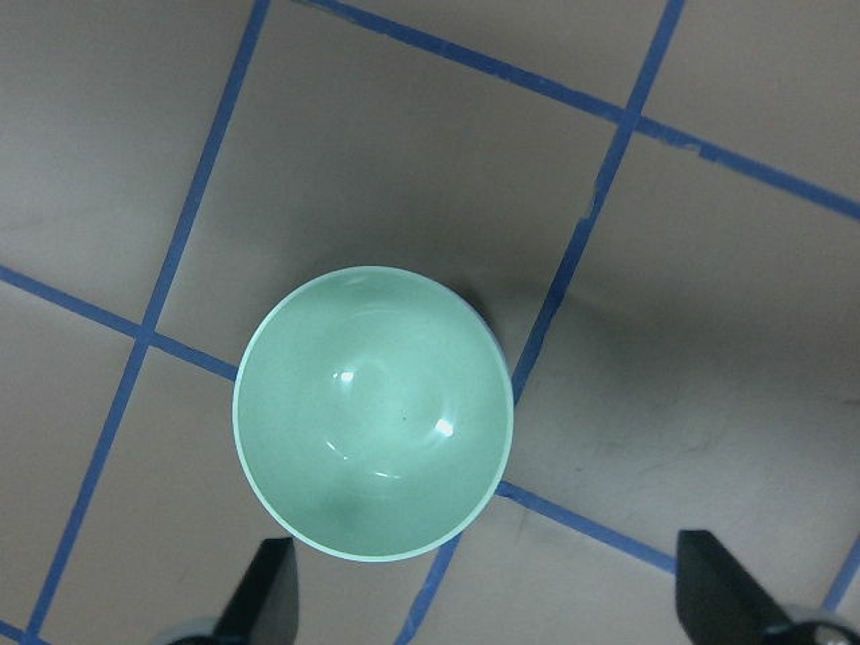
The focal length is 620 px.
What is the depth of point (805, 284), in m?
0.38
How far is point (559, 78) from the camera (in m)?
0.38
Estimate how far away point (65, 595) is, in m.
0.43
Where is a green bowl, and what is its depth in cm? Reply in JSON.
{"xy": [374, 402], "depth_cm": 39.2}
